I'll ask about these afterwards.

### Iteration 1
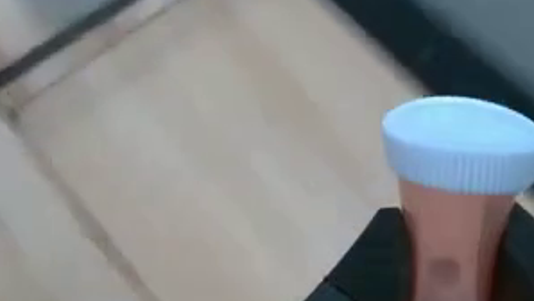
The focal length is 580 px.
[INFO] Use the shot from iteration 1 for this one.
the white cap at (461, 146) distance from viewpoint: 9 cm
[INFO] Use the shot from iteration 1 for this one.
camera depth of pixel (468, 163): 9 cm

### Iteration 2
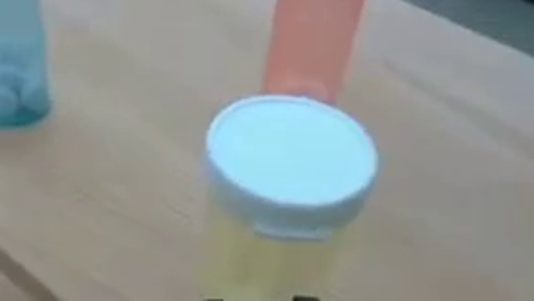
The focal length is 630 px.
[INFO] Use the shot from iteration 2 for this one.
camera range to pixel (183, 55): 23 cm
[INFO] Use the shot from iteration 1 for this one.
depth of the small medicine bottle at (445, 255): 9 cm
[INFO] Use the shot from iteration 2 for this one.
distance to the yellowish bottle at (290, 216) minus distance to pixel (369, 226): -9 cm
